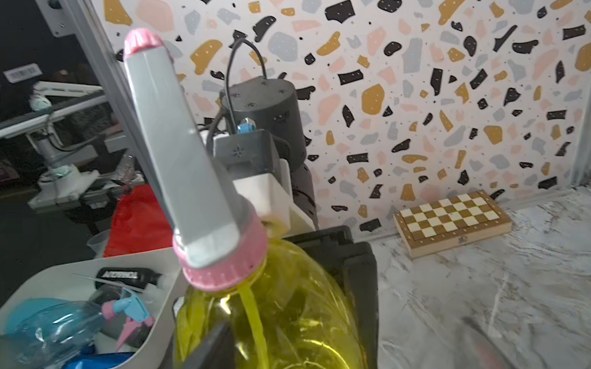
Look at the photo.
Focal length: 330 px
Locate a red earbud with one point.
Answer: I can't find the red earbud in this picture.
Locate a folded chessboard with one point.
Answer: (453, 220)
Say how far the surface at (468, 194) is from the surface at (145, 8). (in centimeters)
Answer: Estimated: 78.7 centimetres.
